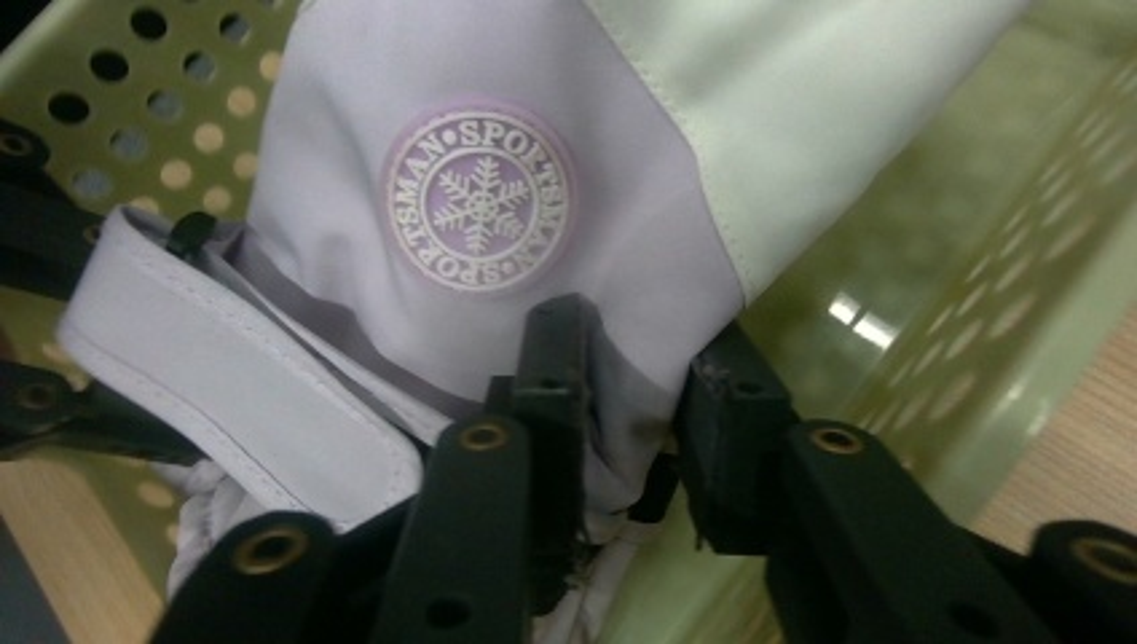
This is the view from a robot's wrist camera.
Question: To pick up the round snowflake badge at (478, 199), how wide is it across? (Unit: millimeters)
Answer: I'd say 27 millimeters.

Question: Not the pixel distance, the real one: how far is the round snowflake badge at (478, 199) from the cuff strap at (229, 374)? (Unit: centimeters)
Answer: roughly 4.6 centimeters

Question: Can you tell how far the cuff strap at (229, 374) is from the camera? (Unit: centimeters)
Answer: 8.7 centimeters from the camera.

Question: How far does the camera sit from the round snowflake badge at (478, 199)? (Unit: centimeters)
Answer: The round snowflake badge at (478, 199) sits about 8.8 centimeters away.

